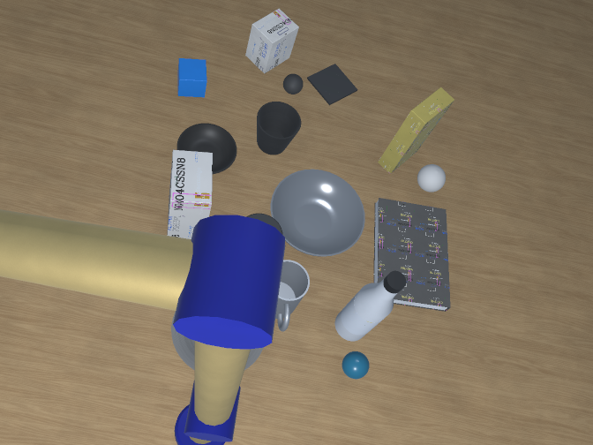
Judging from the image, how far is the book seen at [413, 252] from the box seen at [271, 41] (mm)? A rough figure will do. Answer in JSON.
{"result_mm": 508}
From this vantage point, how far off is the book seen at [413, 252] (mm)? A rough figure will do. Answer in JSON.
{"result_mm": 1198}
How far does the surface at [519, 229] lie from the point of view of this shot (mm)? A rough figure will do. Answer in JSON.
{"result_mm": 1306}
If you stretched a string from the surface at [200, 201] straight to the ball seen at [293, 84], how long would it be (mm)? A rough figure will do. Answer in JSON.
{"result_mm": 422}
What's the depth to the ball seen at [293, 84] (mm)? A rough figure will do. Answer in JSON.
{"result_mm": 1295}
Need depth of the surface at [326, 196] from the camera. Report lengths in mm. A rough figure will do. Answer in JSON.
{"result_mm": 1224}
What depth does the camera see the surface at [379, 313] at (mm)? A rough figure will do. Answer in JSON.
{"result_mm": 987}
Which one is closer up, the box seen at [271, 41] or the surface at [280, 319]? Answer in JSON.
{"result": "surface at [280, 319]"}
